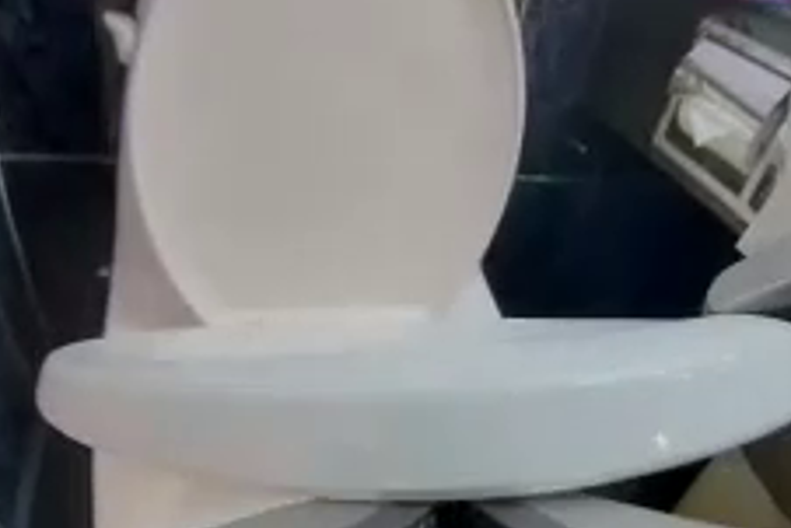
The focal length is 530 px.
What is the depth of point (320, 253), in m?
0.497
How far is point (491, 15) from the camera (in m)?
0.465
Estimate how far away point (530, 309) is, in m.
1.051
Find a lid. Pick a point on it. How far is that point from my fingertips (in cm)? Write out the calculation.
Where the fingertips would meet: at (482, 455), depth ≈ 11.0 cm
Lid: at (327, 106), depth ≈ 45.4 cm
Ahead = object depth - fingertip depth = 45.4 - 11.0 = 34.4 cm
Right of the fingertips ≈ -11.3 cm
Down from the fingertips ≈ -14.7 cm
Distance = sqrt(ahead^2 + right^2 + down^2) = sqrt(34.4^2 + (-11.3)^2 + (-14.7)^2) = 39.1 cm
